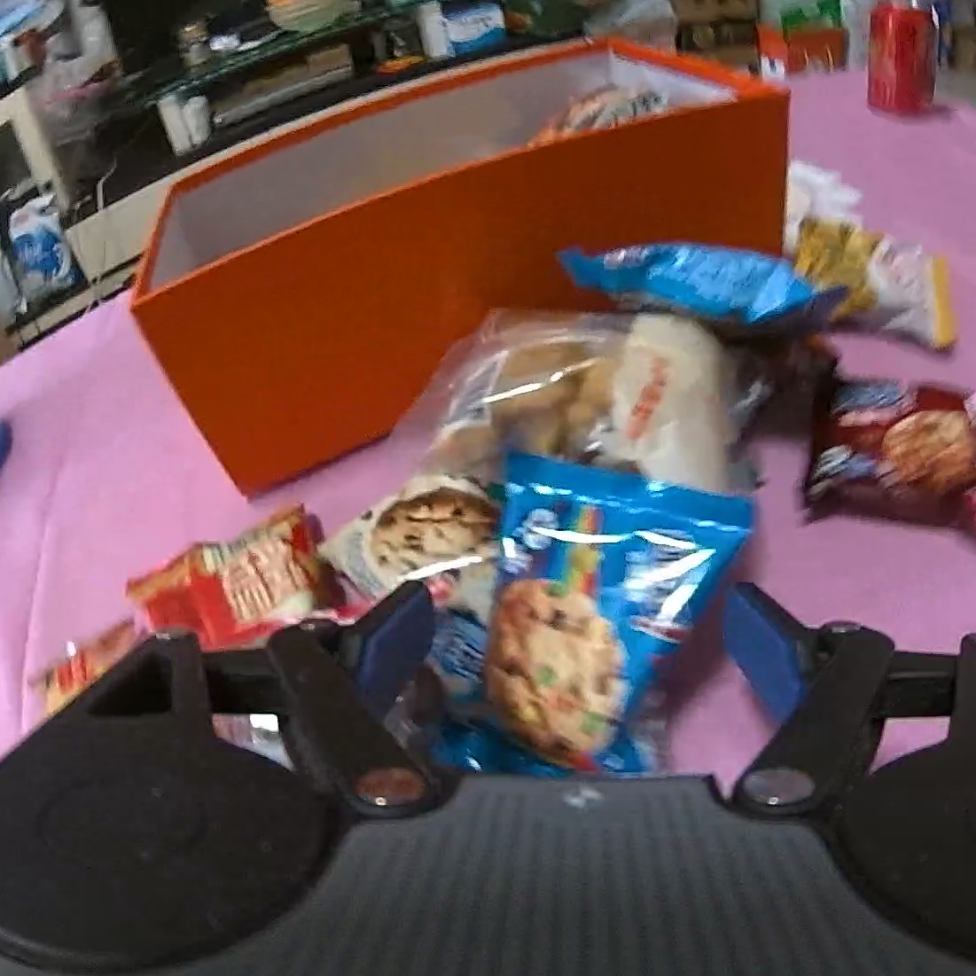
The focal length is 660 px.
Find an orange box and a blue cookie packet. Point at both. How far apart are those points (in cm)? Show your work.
Orange box: pixel (308, 274), depth ≈ 21.7 cm
Blue cookie packet: pixel (722, 285), depth ≈ 20.9 cm
Difference across the image ≈ 14.4 cm
Depth difference = 21.7 - 20.9 = 0.8 cm
Straight-line distance = sqrt(difference across the image^2 + depth difference^2) = sqrt(14.4^2 + 0.8^2) = 14.4 cm
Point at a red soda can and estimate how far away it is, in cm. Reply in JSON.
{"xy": [904, 21], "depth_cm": 44.5}
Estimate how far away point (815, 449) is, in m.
0.219
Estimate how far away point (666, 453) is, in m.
0.178
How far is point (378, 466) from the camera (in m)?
0.268
